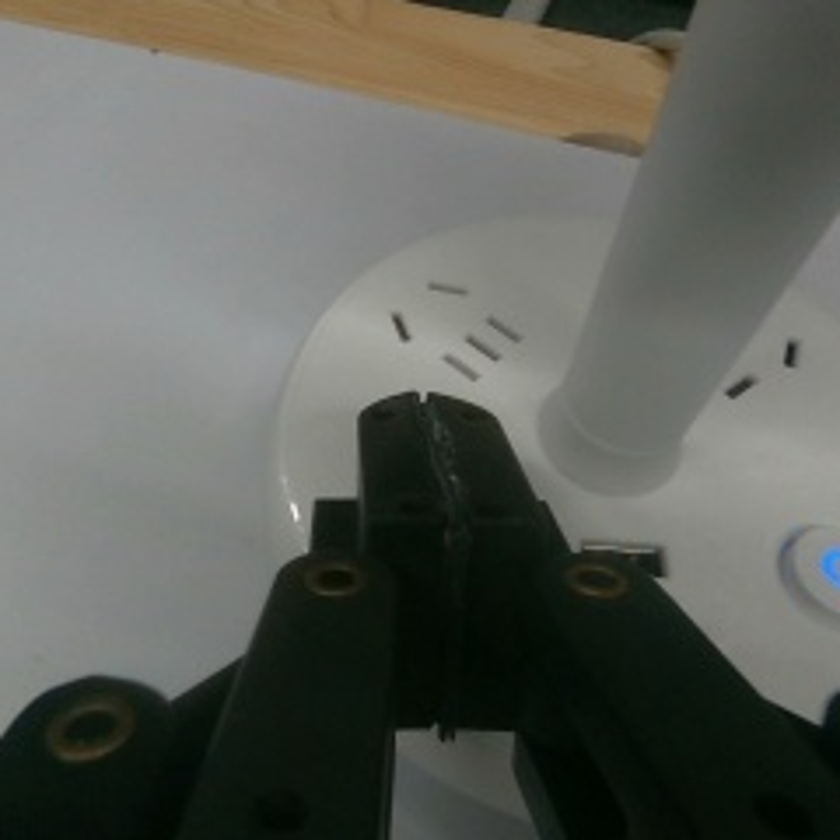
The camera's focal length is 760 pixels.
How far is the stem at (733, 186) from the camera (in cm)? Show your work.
Physical size ≈ 2.2 cm
Endpoints: (654, 131), (815, 243)
Size in pixels = √((815 − 654)² + (243 − 131)²) = 196 px
Distance = focal length × physical size ÷ size in pixels = 760 × 2.2 ÷ 196 = 8.5 cm
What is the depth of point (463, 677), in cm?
8.1
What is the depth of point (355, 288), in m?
0.151
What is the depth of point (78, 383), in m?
0.174
